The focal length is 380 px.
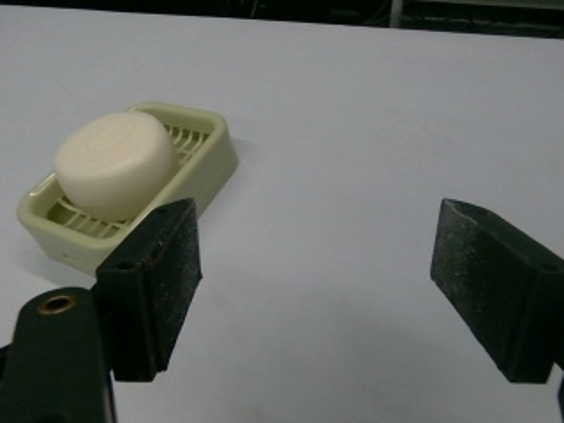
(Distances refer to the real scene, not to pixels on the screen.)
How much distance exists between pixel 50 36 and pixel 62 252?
36.4cm

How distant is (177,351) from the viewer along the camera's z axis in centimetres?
18.5

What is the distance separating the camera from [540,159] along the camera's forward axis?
244 mm

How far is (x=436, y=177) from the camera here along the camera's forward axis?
0.24 meters

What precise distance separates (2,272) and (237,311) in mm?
147

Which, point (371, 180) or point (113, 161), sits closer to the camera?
point (113, 161)

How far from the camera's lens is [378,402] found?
16.2 cm

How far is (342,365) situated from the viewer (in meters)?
0.17

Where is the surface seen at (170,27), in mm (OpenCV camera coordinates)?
(-127, -209, 433)

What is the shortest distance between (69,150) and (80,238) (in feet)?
0.18

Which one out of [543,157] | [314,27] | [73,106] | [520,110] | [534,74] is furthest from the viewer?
[314,27]

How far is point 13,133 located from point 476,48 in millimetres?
413

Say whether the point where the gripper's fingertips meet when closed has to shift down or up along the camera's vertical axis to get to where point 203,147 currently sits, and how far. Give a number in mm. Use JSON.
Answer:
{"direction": "up", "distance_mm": 45}

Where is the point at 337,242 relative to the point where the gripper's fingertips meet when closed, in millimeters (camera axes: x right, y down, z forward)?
(22, 11, 105)

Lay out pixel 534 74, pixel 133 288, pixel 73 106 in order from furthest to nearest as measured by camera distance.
pixel 73 106, pixel 534 74, pixel 133 288

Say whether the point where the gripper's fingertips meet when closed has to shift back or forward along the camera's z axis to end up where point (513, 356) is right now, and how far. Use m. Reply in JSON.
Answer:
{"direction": "back", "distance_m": 0.039}

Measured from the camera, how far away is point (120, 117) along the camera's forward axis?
0.23 metres

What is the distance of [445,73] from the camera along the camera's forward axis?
0.32 meters

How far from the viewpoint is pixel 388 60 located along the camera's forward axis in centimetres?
34.1

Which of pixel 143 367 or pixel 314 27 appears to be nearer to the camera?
pixel 143 367

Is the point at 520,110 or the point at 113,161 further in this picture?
the point at 520,110

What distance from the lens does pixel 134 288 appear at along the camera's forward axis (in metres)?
0.07

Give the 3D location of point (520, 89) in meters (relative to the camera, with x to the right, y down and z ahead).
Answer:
(0.186, -0.095, 0.295)

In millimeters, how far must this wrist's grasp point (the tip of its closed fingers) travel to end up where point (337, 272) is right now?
99

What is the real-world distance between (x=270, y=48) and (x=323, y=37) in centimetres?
5.4

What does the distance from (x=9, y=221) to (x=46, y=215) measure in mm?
59

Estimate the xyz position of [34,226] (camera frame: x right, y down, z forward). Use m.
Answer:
(-0.133, 0.008, 0.205)
